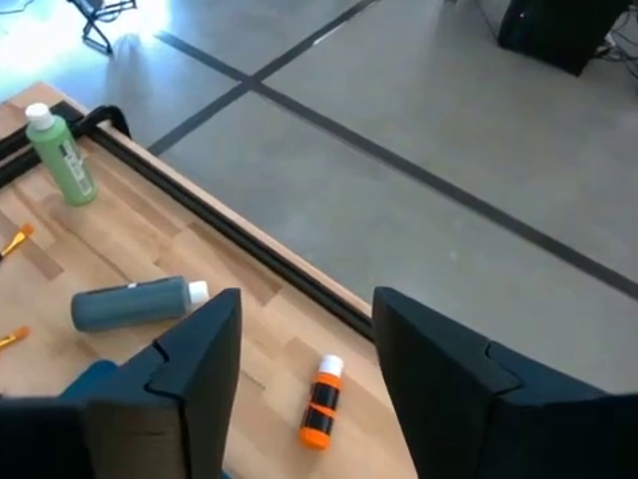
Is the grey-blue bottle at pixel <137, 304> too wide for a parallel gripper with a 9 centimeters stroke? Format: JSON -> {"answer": false}
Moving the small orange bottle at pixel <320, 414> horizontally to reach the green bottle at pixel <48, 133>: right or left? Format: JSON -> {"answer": "left"}
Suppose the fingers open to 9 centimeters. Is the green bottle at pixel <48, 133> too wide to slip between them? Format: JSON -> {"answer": false}
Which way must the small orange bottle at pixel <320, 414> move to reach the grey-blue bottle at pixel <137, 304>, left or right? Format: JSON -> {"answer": "left"}
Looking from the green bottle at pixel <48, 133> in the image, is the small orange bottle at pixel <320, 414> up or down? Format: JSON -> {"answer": "down"}
